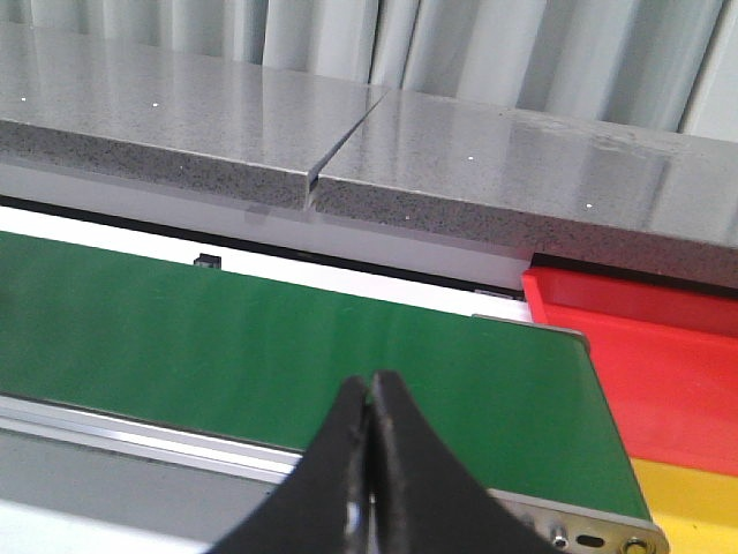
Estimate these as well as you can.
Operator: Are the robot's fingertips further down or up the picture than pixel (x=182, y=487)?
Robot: up
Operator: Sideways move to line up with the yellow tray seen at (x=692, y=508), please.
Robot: right 7.4 inches
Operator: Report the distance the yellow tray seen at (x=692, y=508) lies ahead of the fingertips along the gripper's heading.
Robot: around 6.6 inches
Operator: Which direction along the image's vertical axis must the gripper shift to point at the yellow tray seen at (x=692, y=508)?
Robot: down
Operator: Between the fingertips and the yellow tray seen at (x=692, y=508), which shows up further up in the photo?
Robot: the fingertips
